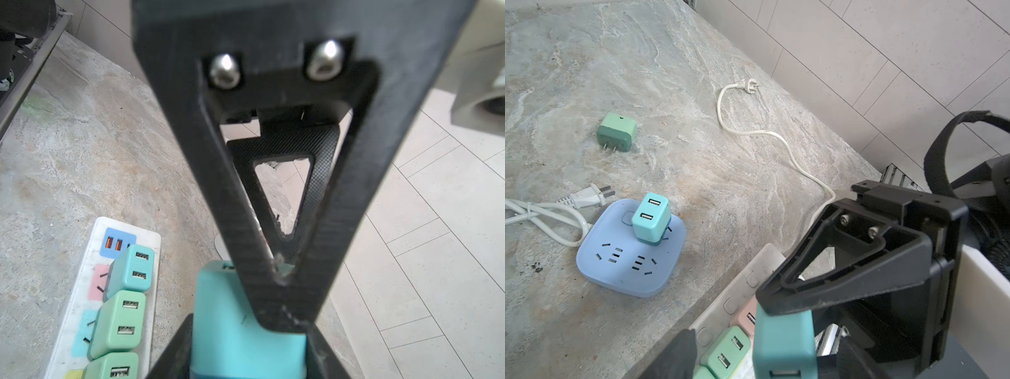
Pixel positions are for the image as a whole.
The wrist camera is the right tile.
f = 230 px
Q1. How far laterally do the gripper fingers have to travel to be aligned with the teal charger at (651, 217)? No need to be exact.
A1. Maybe 12 cm left.

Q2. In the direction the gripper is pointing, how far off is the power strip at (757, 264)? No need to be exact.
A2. Looks like 19 cm.

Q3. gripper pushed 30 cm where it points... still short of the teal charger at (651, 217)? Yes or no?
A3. No

